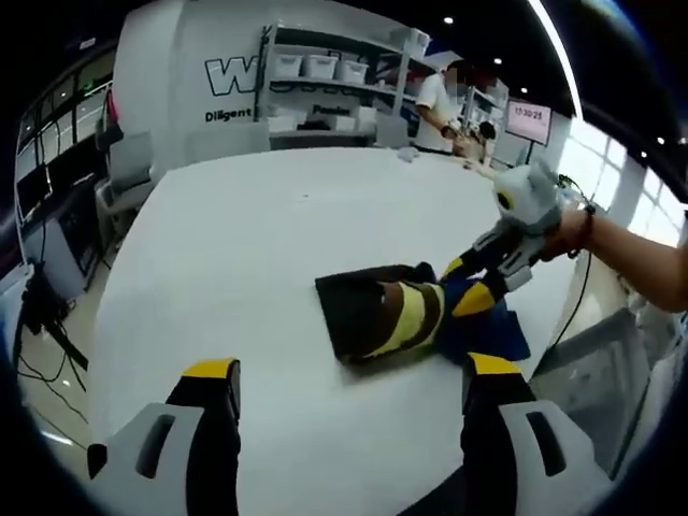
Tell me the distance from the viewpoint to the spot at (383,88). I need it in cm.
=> 201.0 centimetres
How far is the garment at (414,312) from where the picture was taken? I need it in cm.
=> 20.8 centimetres
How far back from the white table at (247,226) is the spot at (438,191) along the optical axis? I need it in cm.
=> 31.0 centimetres
